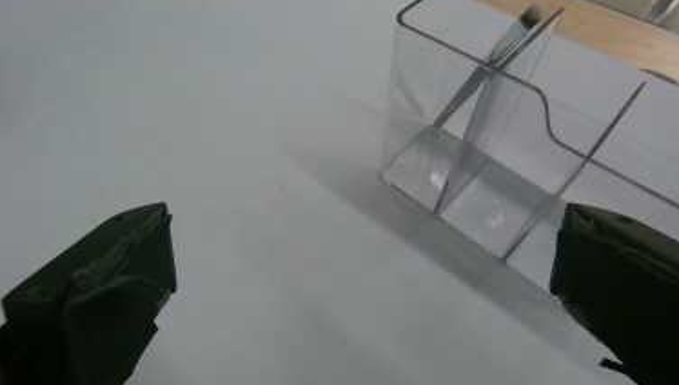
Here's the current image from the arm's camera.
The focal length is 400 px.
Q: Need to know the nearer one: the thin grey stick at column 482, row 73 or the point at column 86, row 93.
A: The thin grey stick at column 482, row 73
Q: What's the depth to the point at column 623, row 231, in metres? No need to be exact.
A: 0.08 metres
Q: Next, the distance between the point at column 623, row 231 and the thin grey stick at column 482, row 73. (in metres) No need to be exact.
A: 0.08 metres
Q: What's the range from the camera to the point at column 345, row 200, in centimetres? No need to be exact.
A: 23 centimetres
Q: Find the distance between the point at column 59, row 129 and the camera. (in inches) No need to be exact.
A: 10 inches
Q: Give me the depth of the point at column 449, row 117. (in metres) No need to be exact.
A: 0.16 metres
